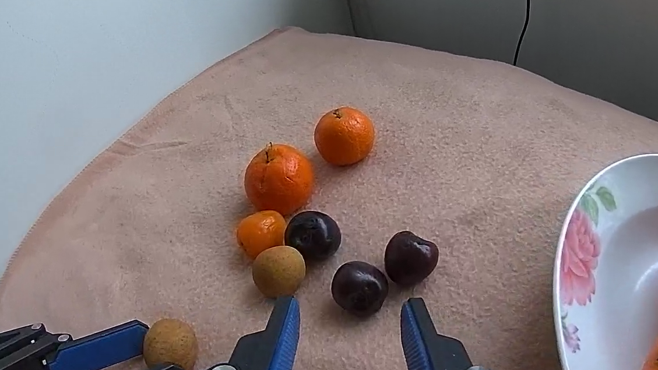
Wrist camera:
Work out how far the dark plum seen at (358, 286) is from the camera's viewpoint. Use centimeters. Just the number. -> 14.9
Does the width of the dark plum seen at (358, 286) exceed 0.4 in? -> Yes
